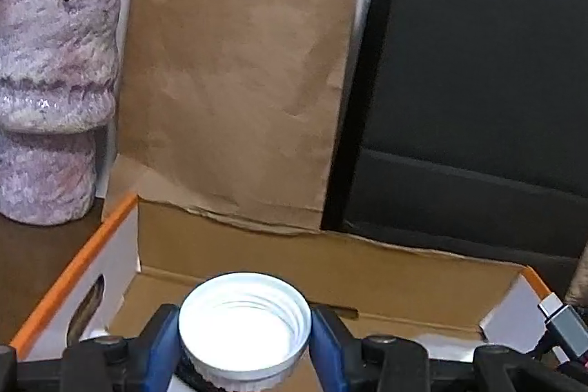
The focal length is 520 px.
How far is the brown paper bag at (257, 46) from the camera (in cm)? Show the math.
Physical span ≈ 20.6 cm
Edges: (127, 29), (345, 58)
Span in the image = √((345 - 127)² + (58 - 29)²) = 220 px
Depth = focal length × physical span / span in the image = 520 × 20.6 / 220 = 48.7 cm
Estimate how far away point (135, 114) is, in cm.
48.2
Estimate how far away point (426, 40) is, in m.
0.388
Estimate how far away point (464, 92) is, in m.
0.398
